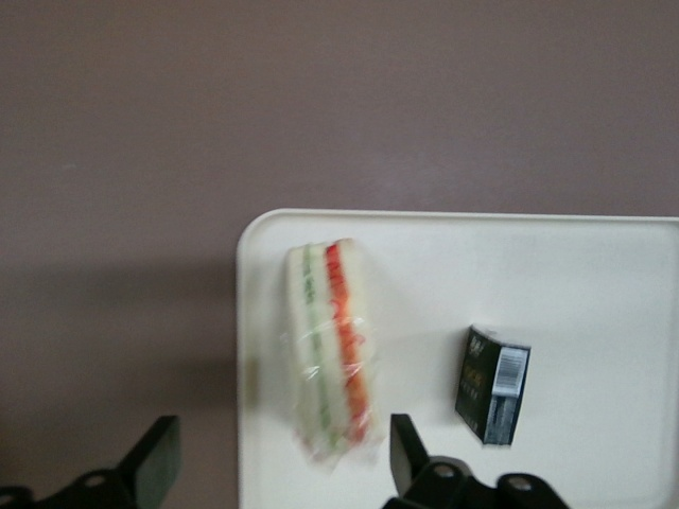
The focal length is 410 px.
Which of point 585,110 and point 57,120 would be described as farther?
point 585,110

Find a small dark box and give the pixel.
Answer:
(491,384)

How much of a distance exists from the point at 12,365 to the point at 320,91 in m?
0.30

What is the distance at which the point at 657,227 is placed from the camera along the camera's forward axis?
1.119 feet

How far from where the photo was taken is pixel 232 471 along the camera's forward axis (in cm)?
31.9

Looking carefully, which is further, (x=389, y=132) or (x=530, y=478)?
(x=389, y=132)

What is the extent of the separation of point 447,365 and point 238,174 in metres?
0.22

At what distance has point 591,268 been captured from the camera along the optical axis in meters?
0.34

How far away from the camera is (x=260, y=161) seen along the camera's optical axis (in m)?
0.31

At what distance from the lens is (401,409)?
1.081 feet

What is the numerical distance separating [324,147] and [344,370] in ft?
0.55

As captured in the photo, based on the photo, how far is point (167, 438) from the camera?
0.13m

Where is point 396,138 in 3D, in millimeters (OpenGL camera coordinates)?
(41, 93, -315)

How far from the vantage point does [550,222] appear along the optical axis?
1.087 feet

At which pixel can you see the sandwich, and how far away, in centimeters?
(331, 350), 23.8 centimeters

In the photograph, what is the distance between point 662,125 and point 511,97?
131mm

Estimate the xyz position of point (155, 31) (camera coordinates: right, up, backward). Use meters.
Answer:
(-0.134, 0.164, -0.293)

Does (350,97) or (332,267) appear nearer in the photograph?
(332,267)

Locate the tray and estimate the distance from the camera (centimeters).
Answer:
(593, 276), 33.8 centimeters

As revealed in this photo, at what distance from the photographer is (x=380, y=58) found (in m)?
0.31
